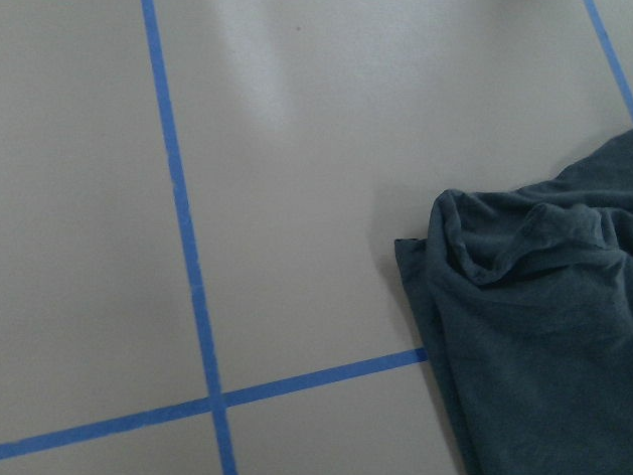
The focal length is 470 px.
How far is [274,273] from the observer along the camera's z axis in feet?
1.155

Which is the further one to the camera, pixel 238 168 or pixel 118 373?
pixel 238 168

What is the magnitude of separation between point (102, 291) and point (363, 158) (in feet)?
0.733

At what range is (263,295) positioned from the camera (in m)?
0.348

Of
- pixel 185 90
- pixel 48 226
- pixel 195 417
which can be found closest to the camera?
pixel 195 417

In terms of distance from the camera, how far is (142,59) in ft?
1.264

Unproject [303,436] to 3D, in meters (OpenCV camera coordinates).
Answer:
(-0.009, 0.140, 0.328)

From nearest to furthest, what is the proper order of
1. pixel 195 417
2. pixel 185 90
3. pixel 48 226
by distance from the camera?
pixel 195 417 → pixel 48 226 → pixel 185 90

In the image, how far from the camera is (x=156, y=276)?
1.132 feet

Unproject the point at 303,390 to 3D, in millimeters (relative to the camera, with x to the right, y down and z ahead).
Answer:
(-9, 110, 335)

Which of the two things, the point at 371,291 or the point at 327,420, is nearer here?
the point at 327,420

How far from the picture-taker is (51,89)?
0.374 meters

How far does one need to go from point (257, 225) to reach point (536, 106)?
0.860 feet

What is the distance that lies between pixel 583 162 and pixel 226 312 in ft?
1.039

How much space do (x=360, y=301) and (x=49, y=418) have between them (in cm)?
23.1

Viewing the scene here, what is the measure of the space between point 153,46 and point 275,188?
6.28 inches

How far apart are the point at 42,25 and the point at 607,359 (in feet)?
1.690

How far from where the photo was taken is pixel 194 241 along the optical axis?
1.158 ft

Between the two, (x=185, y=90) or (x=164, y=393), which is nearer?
(x=164, y=393)

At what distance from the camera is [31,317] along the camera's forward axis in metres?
0.332

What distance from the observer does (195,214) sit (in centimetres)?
35.8

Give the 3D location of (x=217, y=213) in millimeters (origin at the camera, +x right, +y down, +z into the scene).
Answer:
(-76, -18, 359)

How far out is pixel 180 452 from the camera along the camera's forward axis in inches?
12.59
